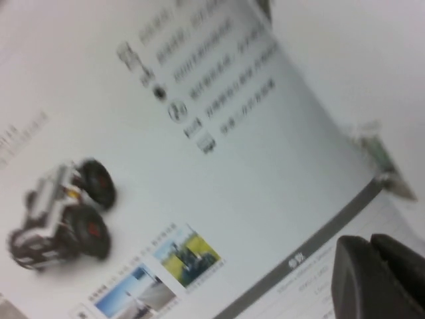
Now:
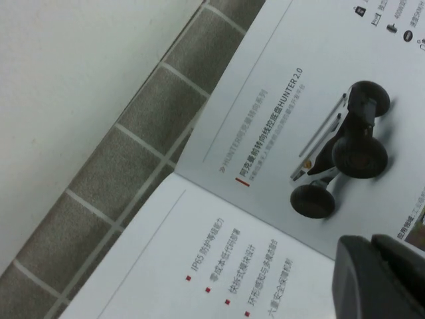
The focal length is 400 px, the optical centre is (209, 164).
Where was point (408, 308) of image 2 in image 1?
on the gripper
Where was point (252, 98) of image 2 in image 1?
out of view
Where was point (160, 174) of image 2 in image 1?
out of view
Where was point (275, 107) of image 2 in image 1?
out of view
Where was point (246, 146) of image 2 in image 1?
out of view
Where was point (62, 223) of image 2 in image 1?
out of view
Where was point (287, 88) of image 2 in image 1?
out of view
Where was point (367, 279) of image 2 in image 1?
on the gripper
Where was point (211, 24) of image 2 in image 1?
out of view
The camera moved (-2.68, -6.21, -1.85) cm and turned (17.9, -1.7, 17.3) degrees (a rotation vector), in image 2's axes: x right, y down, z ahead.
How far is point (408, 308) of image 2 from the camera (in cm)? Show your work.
Match in image 1: it moves with the camera, so can't triangulate
Depth by eye ≈ 7.5 cm
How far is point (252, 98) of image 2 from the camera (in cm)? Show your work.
Match in image 1: out of view, so can't triangulate
Depth by eye ≈ 24.8 cm
